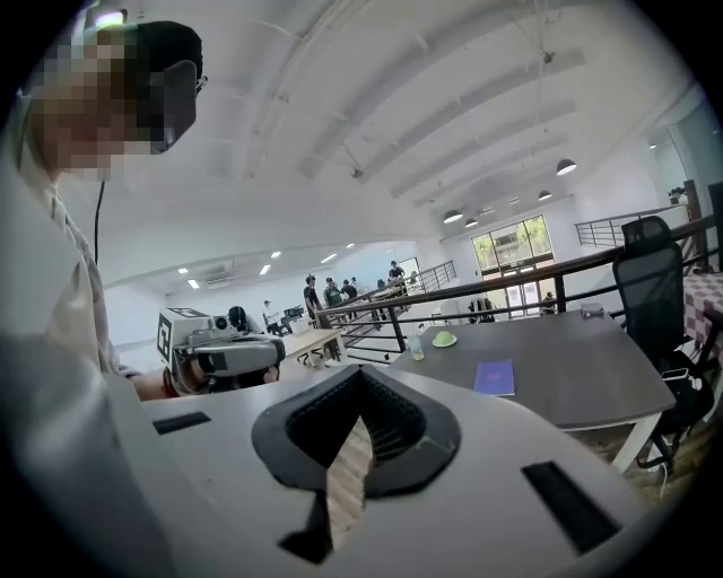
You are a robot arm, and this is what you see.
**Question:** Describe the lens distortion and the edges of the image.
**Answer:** strong fisheye curvature with dark corners

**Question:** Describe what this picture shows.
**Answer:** A fisheye view of a bright, white indoor workspace with a person wearing a headset and holding a device on the left, a dark table and black office chair by a railing on the right, and several people in the background.

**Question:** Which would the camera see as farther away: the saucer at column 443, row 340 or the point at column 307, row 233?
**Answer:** the point at column 307, row 233

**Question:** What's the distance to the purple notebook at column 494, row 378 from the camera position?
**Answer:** 54 cm

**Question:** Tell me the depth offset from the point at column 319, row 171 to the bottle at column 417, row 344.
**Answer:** -190 cm

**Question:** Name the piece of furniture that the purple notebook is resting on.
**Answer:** the dark-topped table

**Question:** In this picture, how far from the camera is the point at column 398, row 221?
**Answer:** 502 cm

